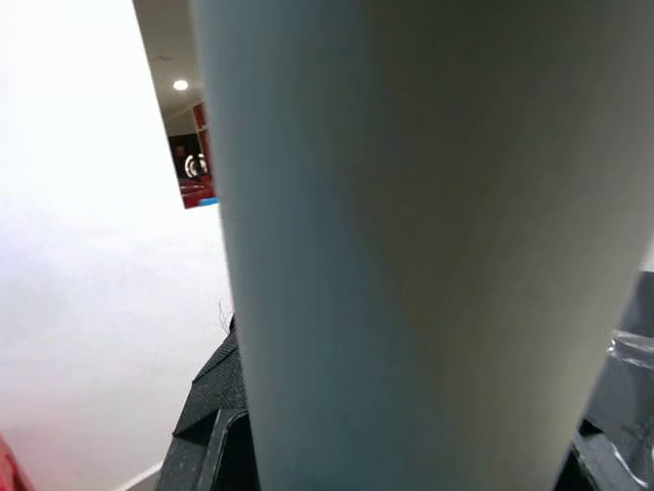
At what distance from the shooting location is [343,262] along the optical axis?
48 millimetres

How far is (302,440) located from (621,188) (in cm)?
5.3

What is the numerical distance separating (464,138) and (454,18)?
13 millimetres

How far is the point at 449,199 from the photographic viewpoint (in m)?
0.044

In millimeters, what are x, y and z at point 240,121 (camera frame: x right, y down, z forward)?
(-10, -14, 47)

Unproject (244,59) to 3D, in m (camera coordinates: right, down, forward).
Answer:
(-0.009, -0.019, 0.044)

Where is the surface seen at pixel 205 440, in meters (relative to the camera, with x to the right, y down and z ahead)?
(-0.018, 0.030, 0.061)

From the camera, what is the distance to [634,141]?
43mm

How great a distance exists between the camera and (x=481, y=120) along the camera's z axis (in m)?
0.041

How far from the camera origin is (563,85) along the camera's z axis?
41 mm

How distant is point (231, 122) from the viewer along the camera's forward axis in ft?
0.157

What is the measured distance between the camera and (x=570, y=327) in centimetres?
5.0

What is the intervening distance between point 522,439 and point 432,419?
1.3 cm

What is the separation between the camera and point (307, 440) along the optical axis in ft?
0.198

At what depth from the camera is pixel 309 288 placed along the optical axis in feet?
0.165

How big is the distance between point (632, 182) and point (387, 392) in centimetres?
3.8

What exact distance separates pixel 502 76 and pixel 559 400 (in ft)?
0.141
